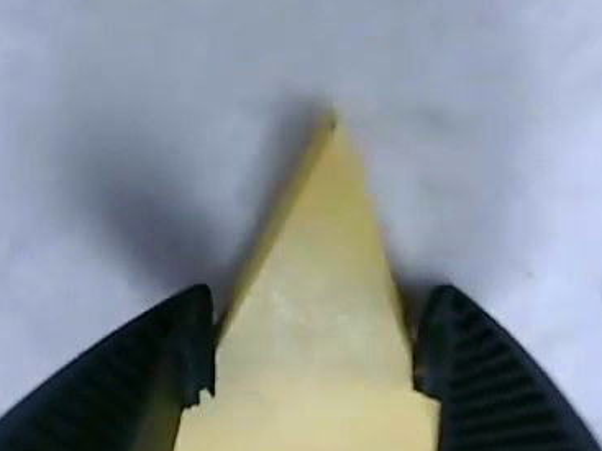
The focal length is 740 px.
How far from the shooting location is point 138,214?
125 millimetres

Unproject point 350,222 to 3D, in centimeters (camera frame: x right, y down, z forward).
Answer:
(0.8, -0.1, 12.2)

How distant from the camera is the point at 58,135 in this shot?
0.118 m

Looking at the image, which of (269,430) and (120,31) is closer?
(120,31)

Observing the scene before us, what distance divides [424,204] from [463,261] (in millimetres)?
13

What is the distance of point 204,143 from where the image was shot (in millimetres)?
119

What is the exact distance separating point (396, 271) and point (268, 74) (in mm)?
40

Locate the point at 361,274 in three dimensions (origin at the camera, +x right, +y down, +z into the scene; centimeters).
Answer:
(1.0, 0.8, 12.4)

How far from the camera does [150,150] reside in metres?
0.119

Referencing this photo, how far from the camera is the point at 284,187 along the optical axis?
0.122 meters

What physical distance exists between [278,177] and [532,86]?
4.1 centimetres

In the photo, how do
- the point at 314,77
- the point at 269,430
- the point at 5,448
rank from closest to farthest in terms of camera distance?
the point at 5,448
the point at 314,77
the point at 269,430

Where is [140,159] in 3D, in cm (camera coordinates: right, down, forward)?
(-2.6, -1.1, 12.0)

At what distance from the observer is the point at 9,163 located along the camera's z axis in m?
0.121

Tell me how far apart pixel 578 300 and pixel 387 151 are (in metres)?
0.044

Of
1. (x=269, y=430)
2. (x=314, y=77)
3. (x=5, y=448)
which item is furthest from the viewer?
(x=269, y=430)

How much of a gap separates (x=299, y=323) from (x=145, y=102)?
45 millimetres

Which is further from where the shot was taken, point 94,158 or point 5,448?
point 94,158

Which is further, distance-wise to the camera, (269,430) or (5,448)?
(269,430)

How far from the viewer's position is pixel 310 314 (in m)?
0.126

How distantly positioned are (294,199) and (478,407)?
0.042m

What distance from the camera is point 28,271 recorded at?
0.130 metres

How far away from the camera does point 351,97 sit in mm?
115
